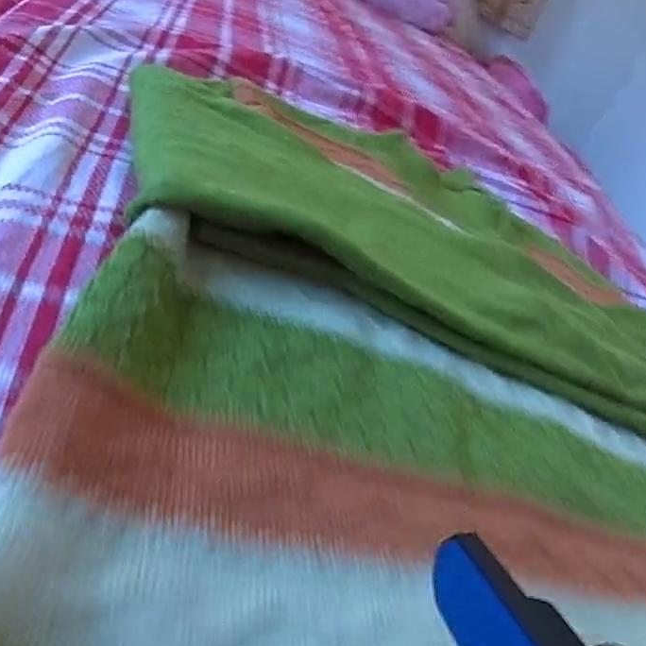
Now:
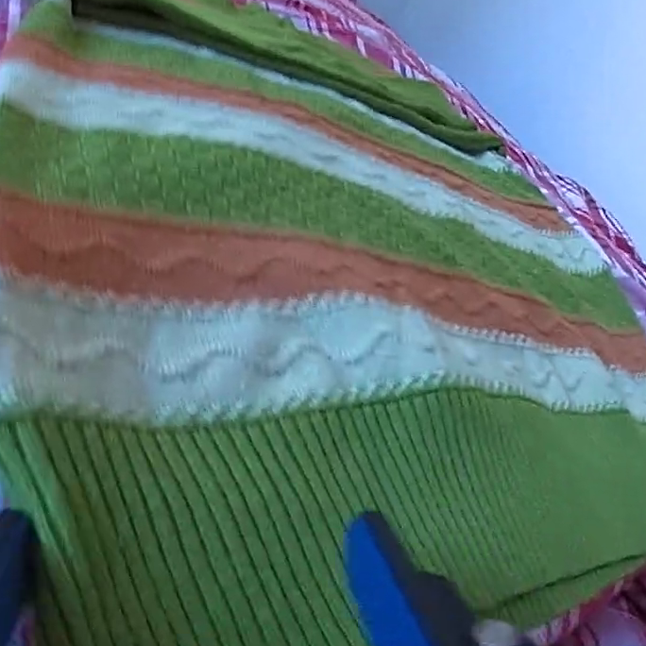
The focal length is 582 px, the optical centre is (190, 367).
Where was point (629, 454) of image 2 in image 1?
out of view
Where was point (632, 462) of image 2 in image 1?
out of view
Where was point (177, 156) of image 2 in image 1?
out of view
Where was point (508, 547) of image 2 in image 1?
out of view
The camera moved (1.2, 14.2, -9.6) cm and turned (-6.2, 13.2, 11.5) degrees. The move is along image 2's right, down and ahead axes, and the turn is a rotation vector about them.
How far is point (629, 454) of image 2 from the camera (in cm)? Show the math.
Same point in image 1: out of view, so can't triangulate
Depth ~ 21.1 cm
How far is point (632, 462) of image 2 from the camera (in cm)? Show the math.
Same point in image 1: out of view, so can't triangulate
Depth ~ 20.8 cm
